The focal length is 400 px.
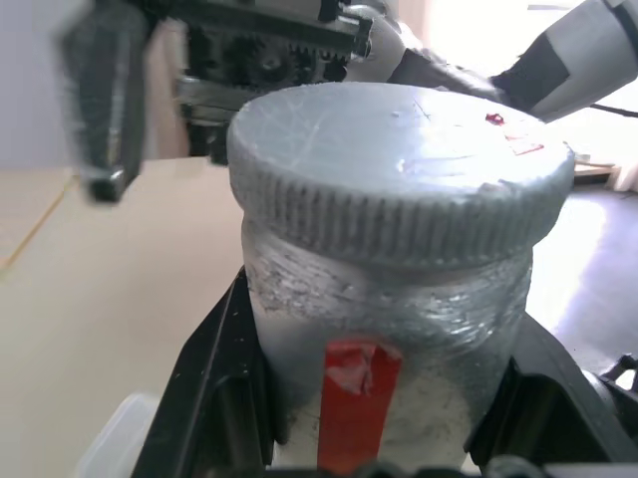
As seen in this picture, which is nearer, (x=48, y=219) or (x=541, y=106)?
(x=541, y=106)

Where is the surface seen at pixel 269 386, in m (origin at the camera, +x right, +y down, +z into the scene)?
(-0.008, 0.025, 0.066)

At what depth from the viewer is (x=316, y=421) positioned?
6.2 cm

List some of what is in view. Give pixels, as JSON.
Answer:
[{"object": "lidded jar", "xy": [389, 368]}, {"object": "lid", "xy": [399, 169]}]

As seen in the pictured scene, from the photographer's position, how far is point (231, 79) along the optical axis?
0.370ft

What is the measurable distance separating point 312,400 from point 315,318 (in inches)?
0.59

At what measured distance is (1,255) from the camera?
386 millimetres

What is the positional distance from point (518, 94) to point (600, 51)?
5.4 cm

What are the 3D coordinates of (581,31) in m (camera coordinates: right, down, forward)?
(0.174, -0.139, 0.256)

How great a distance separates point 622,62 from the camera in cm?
25.0

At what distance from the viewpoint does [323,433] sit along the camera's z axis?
2.47 inches

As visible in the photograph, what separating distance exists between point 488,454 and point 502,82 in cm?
29.8

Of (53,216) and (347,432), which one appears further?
(53,216)

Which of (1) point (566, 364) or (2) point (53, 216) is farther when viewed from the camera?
(2) point (53, 216)

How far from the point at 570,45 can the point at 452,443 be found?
29.7cm

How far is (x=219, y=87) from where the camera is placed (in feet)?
0.37

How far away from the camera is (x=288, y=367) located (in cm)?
6.0

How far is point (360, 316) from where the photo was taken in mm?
54
